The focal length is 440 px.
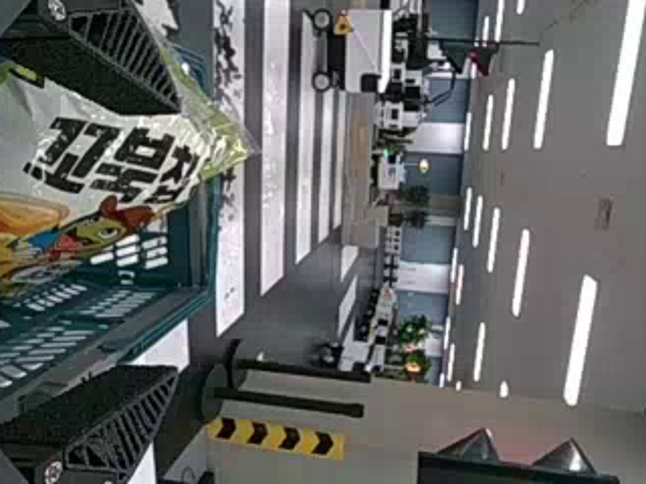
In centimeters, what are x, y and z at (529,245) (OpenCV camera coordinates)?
(283.3, 4.2, 584.6)

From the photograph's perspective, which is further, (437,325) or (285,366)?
(437,325)

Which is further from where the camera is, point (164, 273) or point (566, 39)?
point (566, 39)

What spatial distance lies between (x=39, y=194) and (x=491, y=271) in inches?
343.82

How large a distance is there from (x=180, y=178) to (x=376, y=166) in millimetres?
8831

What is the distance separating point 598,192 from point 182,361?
369.6 cm

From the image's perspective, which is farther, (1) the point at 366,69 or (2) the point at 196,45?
(1) the point at 366,69

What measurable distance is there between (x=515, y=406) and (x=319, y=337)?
3.15 meters

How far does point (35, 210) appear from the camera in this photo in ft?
0.82

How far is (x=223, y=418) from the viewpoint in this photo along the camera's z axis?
2572 millimetres

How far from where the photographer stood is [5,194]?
0.23 meters

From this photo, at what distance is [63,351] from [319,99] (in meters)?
4.53

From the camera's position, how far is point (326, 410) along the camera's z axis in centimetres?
237.1

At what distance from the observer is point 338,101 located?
17.995ft

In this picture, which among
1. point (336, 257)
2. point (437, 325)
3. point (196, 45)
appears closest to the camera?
point (196, 45)

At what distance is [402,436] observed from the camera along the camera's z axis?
249.5 centimetres

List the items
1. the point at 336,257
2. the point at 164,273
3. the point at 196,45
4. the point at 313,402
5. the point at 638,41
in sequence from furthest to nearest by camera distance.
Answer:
the point at 336,257
the point at 638,41
the point at 313,402
the point at 196,45
the point at 164,273

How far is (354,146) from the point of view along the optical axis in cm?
686.0

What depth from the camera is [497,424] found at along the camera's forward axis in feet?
8.53

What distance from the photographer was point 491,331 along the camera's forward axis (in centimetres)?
777.3

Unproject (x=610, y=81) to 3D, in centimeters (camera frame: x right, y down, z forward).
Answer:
(254.8, -142.3, 372.0)

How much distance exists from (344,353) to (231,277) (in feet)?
12.04

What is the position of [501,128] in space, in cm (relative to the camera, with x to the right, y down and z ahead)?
(350.0, -223.4, 837.3)
